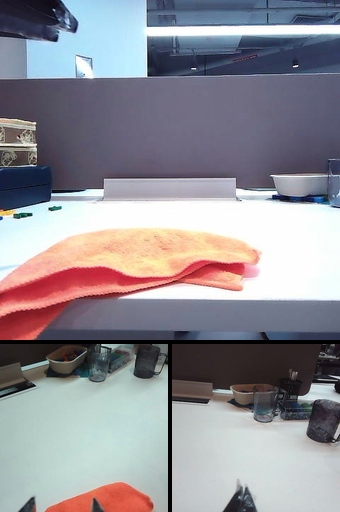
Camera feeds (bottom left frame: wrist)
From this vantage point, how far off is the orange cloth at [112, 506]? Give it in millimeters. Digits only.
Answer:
309
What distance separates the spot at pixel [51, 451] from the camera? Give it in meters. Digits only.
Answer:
0.424
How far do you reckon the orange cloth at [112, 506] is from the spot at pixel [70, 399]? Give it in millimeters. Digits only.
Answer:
364
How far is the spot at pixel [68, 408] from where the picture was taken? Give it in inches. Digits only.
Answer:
21.8
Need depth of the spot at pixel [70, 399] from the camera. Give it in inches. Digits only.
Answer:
23.2
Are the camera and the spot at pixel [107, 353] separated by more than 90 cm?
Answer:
No
